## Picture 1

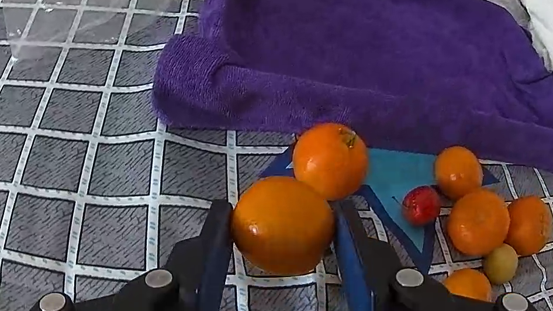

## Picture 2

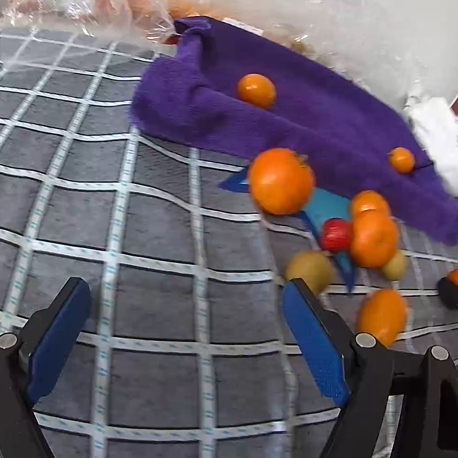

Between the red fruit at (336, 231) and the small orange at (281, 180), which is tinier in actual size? red fruit
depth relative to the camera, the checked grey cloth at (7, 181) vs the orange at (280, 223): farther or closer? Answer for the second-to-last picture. farther
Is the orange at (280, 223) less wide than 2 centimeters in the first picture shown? No
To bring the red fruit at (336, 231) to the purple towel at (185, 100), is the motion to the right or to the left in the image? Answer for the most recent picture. left
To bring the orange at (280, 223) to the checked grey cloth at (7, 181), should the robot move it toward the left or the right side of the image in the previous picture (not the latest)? left
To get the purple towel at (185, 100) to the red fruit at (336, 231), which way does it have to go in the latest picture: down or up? down
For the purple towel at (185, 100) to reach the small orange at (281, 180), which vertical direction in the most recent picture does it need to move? down
